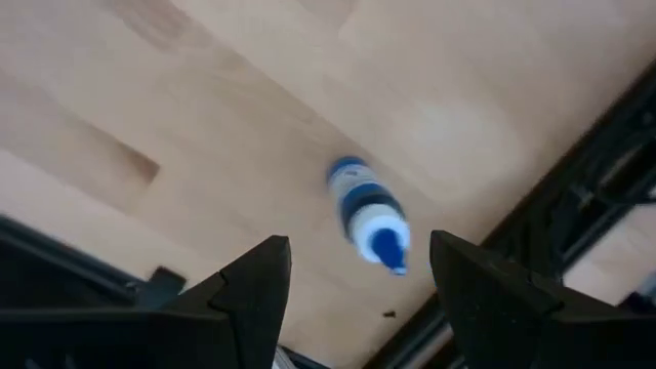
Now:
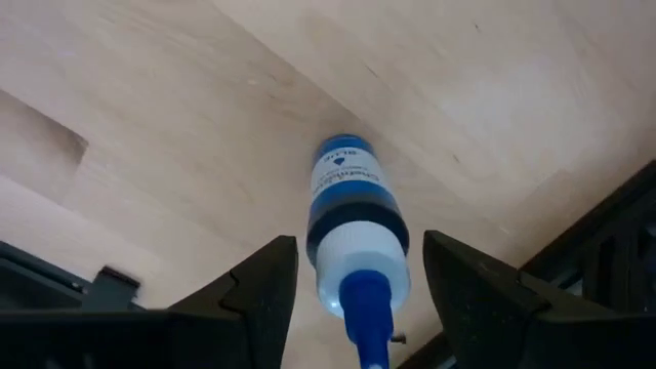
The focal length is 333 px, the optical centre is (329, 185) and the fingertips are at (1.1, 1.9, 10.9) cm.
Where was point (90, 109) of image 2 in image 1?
[166, 143]
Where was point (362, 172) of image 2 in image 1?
[371, 179]
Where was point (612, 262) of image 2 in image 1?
[530, 238]
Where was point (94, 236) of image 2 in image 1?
[153, 241]
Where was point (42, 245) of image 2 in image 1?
[107, 250]
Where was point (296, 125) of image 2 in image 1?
[317, 149]
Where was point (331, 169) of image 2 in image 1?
[350, 177]
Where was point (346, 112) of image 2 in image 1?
[351, 140]
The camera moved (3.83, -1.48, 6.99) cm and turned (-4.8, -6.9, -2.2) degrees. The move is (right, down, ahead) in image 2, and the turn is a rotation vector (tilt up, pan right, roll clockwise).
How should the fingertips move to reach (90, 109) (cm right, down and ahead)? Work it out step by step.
Match in image 1: (166, 143)
Lens distortion: small
With the camera's turn undone = (166, 143) rotated by (4.8, 6.9, 2.2) degrees = (213, 112)
Parallax in x = 213 − 90 = 123 px
Pixels from centre = 213 − 329 = -116 px
Depth = (focal length × move right − pixels from centre × move ahead) / parallax = (333 × 3.83 − (-116) × 6.99) / 123 = (1275.39 − (-810.84)) / 123 = 2086.23 / 123 = 17.0 cm
Right of the camera ≈ -12.4 cm
Down from the camera ≈ -4.0 cm
From the fingertips = (right, down, depth) − fingertips = (-12.4, -4.0, 17.0) − (1.1, 1.9, 10.9) = (-13.5, -5.9, 6.1) cm
Between the fingers? no
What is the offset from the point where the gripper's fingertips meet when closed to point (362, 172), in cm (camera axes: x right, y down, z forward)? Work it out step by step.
Match in image 1: (371, 179)
Lens distortion: small
With the camera's turn undone = (371, 179) rotated by (4.8, 6.9, 2.2) degrees = (414, 153)
Parallax in x = 414 − 362 = 52 px
Pixels from centre = 414 − 329 = 85 px
Depth = (focal length × move right − pixels from centre × move ahead) / parallax = (333 × 3.83 − 85 × 6.99) / 52 = (1275.39 − 594.15) / 52 = 681.24 / 52 = 13.1 cm
Right of the camera = (x − centre x) × depth / focal length = (362 − 329) × 13.1 / 333 = 1.3 cm
Down from the camera = (y − centre y) × depth / focal length = (172 − 185) × 13.1 / 333 = -0.5 cm
From the fingertips = (right, down, depth) − fingertips = (1.3, -0.5, 13.1) − (1.1, 1.9, 10.9) = (0.2, -2.4, 2.2) cm
Between the fingers? no
